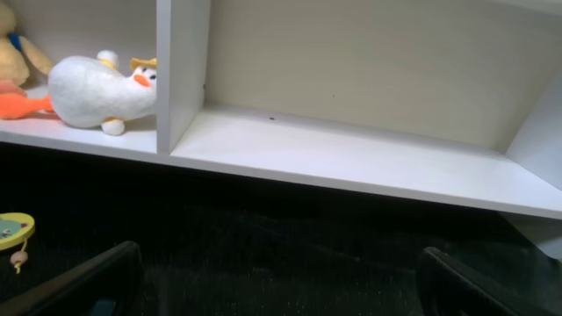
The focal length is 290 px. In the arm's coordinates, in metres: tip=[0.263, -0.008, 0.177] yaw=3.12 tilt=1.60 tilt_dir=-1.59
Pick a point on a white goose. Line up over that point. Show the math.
White goose: at (97, 88)
Spot straight below the gripper: below the image
Offset right in the image: about -0.196 m
Offset up in the image: about 0.226 m
Image right, in the arm's axes = (cos(yaw), sin(yaw)) = (cos(3.12), sin(3.12)) = (-1.000, 0.022)
Image up, in the arm's axes = (-sin(yaw), cos(yaw)) = (-0.022, -1.000)
Move = offset right * image right + offset up * image up = -0.196 * (-1.000, 0.022) + 0.226 * (-0.022, -1.000) = (0.191, -0.230) m
New position = tip + move = (0.263, -0.008) + (0.191, -0.230) = (0.454, -0.238) m
Distance to move = sqrt(0.191^2 + (-0.230)^2) = 0.299 m
Lined up to begin with (within 0.02 m)? 0.299 >= 0.02, so no
